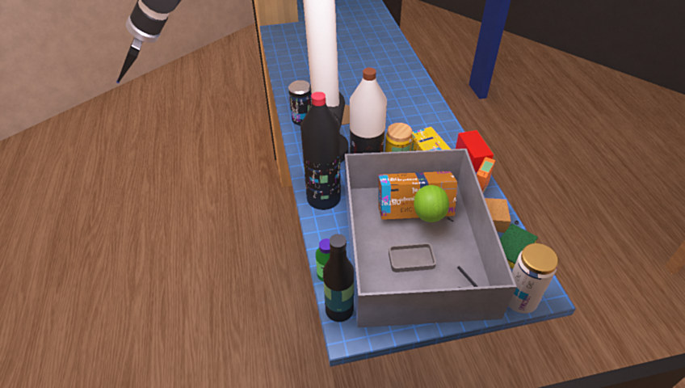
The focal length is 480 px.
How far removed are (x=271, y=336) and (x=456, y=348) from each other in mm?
740

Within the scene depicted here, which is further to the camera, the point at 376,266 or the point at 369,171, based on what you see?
the point at 369,171

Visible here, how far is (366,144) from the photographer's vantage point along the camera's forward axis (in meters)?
1.185

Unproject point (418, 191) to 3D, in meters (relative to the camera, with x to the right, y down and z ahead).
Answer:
(0.171, -0.005, 1.094)

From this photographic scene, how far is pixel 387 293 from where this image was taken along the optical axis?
2.979 feet

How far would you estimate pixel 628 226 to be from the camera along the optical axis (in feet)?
7.669

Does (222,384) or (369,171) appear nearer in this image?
(369,171)

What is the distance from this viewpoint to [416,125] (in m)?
1.451

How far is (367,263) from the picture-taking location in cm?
109.9

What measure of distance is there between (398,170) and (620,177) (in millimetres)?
1899

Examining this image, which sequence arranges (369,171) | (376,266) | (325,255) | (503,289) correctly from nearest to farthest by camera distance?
(503,289) → (325,255) → (376,266) → (369,171)

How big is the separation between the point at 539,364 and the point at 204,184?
5.856 feet

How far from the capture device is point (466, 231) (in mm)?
1161

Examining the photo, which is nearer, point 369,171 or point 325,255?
point 325,255

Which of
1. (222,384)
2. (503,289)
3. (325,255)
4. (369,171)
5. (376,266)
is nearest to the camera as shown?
(503,289)

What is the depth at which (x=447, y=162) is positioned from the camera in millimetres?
1217

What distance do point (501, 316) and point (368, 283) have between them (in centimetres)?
28.2

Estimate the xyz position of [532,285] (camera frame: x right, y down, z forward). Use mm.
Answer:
(366, 176, 933)

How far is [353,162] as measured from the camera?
3.932ft

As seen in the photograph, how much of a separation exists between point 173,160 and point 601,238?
2237 millimetres

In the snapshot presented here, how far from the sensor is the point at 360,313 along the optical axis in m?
0.951

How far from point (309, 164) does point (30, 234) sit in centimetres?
189.5

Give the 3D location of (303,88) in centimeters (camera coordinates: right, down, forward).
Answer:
(-11.1, -29.9, 137.7)
